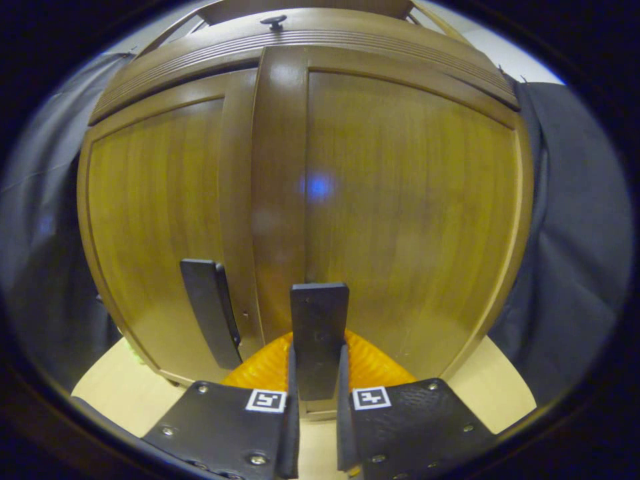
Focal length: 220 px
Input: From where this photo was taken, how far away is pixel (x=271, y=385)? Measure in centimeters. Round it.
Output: 7 centimeters.
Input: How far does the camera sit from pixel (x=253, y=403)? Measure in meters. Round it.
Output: 0.05 meters.
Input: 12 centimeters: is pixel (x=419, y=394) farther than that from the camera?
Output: No.
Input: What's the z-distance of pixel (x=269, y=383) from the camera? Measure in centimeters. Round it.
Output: 7 centimeters.
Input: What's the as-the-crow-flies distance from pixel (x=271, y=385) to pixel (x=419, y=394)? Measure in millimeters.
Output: 58 millimeters.
